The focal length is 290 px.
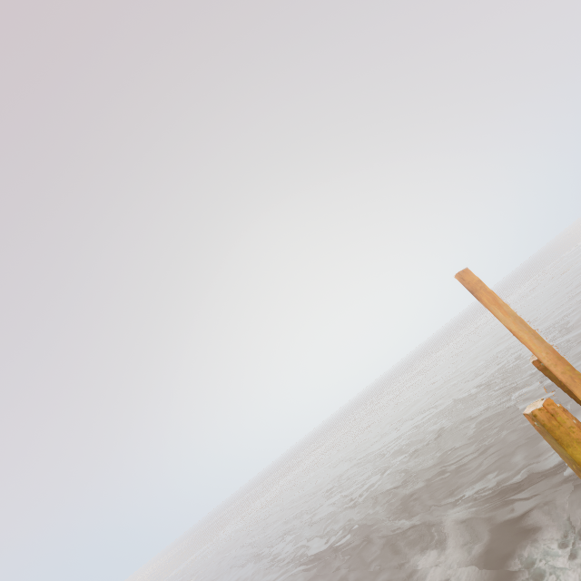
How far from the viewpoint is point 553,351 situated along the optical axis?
5.07 meters

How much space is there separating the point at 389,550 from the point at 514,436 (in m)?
7.35

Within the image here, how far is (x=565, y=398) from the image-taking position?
1286 centimetres

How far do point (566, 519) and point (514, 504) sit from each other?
2.02 metres

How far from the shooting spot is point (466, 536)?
9.52 metres

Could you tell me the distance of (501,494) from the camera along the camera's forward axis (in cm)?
1016

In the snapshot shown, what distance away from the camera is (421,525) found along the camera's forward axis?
39.3 feet

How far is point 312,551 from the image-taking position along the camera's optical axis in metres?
17.8

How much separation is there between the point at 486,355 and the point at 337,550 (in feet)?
91.4

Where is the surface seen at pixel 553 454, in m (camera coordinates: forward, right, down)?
(10.09, 9.13, 5.69)

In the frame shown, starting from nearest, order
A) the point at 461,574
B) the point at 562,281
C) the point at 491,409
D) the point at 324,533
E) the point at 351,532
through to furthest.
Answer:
1. the point at 461,574
2. the point at 351,532
3. the point at 491,409
4. the point at 324,533
5. the point at 562,281

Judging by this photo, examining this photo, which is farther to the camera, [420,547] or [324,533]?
[324,533]

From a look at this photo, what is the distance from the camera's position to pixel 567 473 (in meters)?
8.84

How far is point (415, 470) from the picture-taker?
58.1 ft

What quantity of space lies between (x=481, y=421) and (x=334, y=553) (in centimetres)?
1104

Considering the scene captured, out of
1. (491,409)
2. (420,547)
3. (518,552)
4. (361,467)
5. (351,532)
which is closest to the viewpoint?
(518,552)

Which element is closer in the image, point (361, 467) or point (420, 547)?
point (420, 547)

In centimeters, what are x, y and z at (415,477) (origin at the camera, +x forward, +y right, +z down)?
(1684, 724, 1082)

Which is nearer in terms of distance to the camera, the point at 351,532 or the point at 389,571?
the point at 389,571

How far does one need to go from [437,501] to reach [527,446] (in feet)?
14.6

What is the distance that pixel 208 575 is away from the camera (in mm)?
34594

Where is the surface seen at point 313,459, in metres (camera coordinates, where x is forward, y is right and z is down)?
(68.25, 5.44, 39.78)

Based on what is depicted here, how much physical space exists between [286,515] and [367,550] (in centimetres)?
2479
